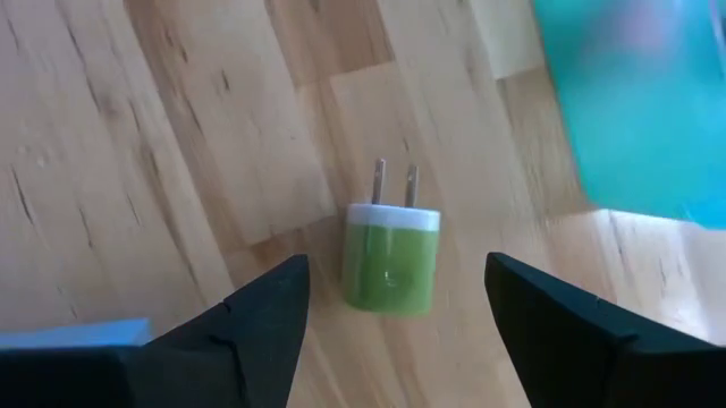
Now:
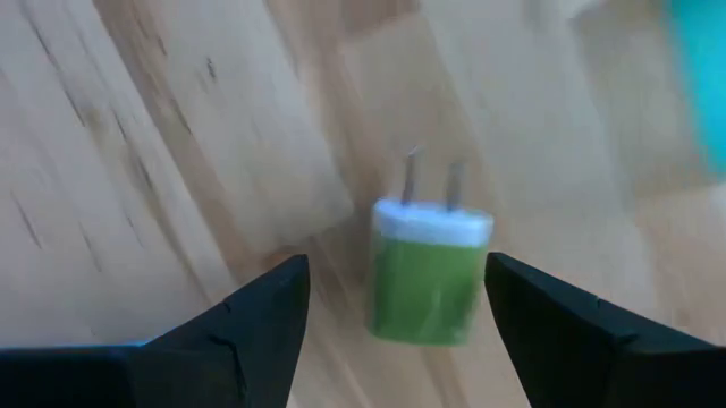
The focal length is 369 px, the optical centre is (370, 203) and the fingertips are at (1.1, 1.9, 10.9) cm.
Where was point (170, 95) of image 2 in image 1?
[186, 96]
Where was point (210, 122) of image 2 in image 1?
[219, 123]
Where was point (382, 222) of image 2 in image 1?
[358, 215]
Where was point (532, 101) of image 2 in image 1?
[470, 133]
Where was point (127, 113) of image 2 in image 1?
[143, 105]
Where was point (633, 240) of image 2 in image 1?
[538, 241]
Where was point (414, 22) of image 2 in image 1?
[390, 67]
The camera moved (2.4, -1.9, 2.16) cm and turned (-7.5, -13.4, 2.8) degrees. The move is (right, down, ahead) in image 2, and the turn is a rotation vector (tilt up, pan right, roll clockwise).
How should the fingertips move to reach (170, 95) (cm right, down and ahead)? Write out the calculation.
Match in image 1: (186, 96)
Lens distortion: small
Without the rotation = (186, 96) rotated by (7.5, 13.4, -2.8) degrees = (273, 60)
Shift in x = 273 - 170 = 103 px
Pixels from centre = 273 - 370 = -97 px
Depth = (focal length * move right - pixels from centre * move ahead) / shift = (369 * 2.4 - (-97) * 2.16) / 103 = (885.6 - (-209.52)) / 103 = 1095.12 / 103 = 10.6 cm
Right of the camera = (x - centre x) * depth / focal length = (170 - 370) * 10.6 / 369 = -5.7 cm
Down from the camera = (y - centre y) * depth / focal length = (95 - 203) * 10.6 / 369 = -3.1 cm
From the fingertips = (right, down, depth) - fingertips = (-5.7, -3.1, 10.6) - (1.1, 1.9, 10.9) = (-6.8, -5.0, -0.3) cm
Would the fingertips close on that exact spot? no
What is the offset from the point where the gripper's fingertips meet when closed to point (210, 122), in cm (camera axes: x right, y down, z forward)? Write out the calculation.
Match in image 1: (219, 123)
Lens distortion: small
Without the rotation = (219, 123) rotated by (7.5, 13.4, -2.8) degrees = (304, 83)
Shift in x = 304 - 210 = 94 px
Pixels from centre = 304 - 370 = -66 px
Depth = (focal length * move right - pixels from centre * move ahead) / shift = (369 * 2.4 - (-66) * 2.16) / 94 = (885.6 - (-142.56)) / 94 = 1028.16 / 94 = 10.9 cm
Right of the camera = (x - centre x) * depth / focal length = (210 - 370) * 10.9 / 369 = -4.7 cm
Down from the camera = (y - centre y) * depth / focal length = (122 - 203) * 10.9 / 369 = -2.4 cm
From the fingertips = (right, down, depth) - fingertips = (-4.7, -2.4, 10.9) - (1.1, 1.9, 10.9) = (-5.8, -4.3, 0.0) cm
Would the fingertips close on that exact spot? no
